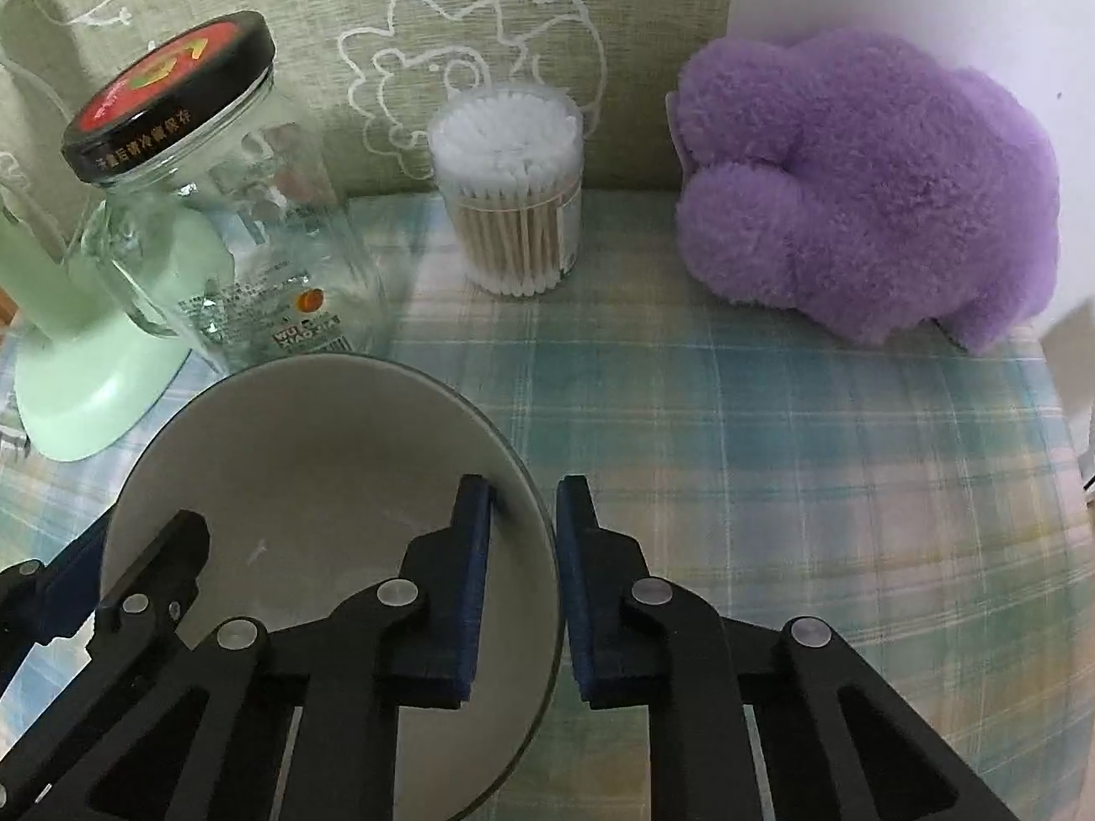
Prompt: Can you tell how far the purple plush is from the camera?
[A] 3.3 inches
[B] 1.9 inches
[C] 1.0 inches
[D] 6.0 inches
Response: D

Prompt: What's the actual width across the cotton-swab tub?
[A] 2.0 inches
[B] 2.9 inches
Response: A

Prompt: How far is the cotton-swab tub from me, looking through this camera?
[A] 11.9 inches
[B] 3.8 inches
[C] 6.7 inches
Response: C

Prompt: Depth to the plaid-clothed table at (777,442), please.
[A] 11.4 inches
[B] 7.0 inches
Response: B

